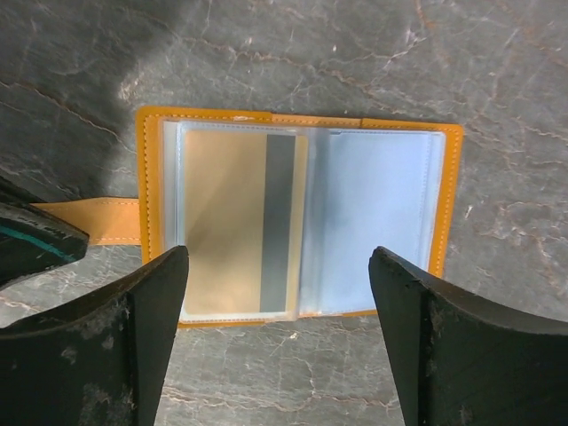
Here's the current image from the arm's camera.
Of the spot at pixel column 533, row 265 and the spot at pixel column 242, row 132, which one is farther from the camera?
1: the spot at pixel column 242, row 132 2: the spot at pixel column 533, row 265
2: the spot at pixel column 533, row 265
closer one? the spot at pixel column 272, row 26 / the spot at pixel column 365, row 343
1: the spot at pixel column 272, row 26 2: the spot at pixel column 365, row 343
1: the spot at pixel column 272, row 26
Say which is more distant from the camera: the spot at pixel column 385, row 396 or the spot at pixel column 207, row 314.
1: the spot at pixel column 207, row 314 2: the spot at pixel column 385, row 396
2: the spot at pixel column 385, row 396
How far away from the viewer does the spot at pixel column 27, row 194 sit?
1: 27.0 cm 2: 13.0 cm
2: 13.0 cm
